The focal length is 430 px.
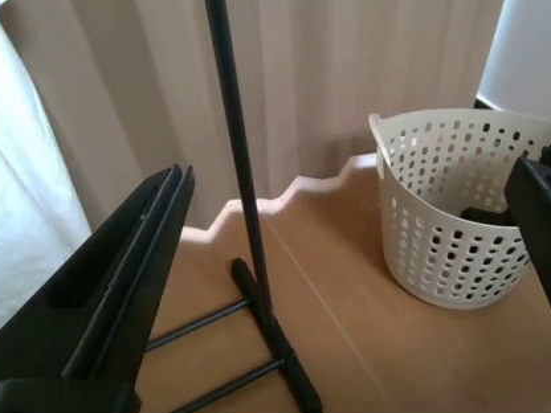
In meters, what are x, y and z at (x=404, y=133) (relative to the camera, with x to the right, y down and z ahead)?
(0.309, -0.176, 1.005)

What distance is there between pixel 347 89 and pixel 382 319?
0.60 metres

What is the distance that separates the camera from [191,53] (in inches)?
35.88

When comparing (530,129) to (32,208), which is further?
(530,129)

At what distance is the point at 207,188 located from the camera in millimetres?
1141

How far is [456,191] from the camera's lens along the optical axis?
113.5cm

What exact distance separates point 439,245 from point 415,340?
0.835ft

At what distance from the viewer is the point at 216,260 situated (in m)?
1.16

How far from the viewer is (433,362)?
904mm

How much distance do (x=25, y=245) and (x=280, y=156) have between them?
2.241ft

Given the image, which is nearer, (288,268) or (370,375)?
(370,375)

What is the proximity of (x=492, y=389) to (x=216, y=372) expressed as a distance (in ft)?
1.88

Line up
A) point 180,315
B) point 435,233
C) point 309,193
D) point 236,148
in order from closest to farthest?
point 236,148 → point 435,233 → point 180,315 → point 309,193

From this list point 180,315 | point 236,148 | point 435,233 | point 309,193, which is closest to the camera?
point 236,148

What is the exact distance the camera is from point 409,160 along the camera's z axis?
1.07 m

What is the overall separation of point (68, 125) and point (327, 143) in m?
0.66

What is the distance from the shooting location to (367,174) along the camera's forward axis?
4.482 feet

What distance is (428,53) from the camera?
3.936ft

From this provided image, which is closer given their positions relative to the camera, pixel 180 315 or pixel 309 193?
pixel 180 315

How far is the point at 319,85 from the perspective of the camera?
1.10 m

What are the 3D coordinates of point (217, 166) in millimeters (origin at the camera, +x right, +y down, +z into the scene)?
(-143, -104, 1122)

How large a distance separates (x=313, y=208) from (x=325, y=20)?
1.729 feet

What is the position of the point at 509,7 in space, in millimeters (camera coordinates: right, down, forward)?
(701, -599, 1213)
